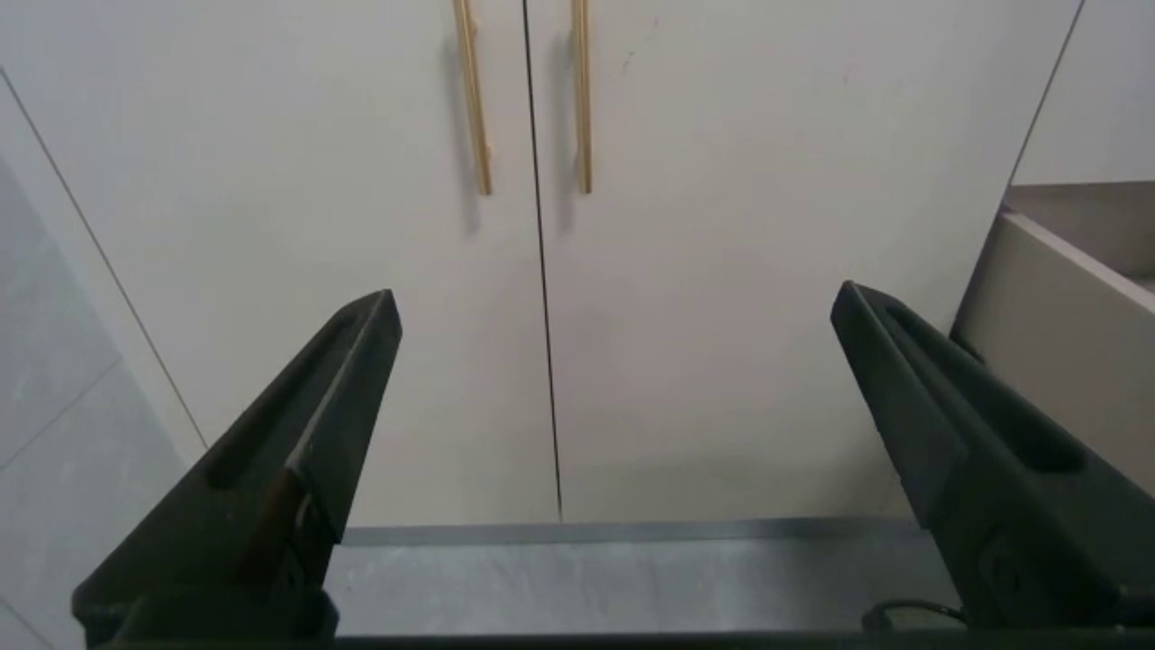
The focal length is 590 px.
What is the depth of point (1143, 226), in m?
0.578
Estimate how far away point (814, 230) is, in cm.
49.2
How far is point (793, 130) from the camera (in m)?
0.444
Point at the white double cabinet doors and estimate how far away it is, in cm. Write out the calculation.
Location: (722, 269)
Opposite edges: (109, 263), (973, 263)
Apparent size = 973 - 109 = 864 px
True size ≈ 74.9 cm
Distance from the camera = focal length · true size / apparent size = 590 · 74.9 / 864 = 51.1 cm
